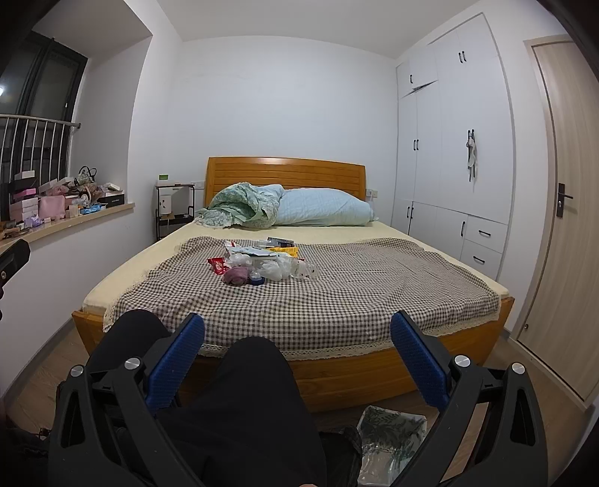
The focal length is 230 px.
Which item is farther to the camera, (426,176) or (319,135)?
(319,135)

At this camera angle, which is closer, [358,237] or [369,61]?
[358,237]

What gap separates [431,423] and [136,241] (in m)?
2.354

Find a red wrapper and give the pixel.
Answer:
[217,264]

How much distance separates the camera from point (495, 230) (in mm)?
1128

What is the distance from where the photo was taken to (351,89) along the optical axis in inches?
86.35

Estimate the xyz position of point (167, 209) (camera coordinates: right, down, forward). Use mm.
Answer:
(-1241, -363, 1905)

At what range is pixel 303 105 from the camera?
2179mm

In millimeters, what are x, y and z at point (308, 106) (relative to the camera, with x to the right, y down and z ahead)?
(109, -1552, 2192)

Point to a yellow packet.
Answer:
[286, 250]

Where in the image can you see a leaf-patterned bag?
(389, 438)

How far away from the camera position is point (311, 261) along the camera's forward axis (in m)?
0.983

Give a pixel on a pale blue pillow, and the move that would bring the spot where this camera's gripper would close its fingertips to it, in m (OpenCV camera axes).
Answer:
(322,209), offset (0.180, -0.336, 1.630)

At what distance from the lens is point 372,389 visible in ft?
2.033

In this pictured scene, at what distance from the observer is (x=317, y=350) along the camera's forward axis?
1.727 feet

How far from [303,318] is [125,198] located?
1819mm

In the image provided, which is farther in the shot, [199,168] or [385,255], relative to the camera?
[199,168]

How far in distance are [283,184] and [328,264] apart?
5.038ft

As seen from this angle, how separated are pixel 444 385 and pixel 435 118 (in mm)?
2366

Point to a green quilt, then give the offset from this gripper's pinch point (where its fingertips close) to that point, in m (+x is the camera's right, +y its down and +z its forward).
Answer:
(243, 206), offset (-0.376, -0.316, 1.382)

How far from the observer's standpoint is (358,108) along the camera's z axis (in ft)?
7.425

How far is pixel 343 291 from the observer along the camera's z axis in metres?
0.691
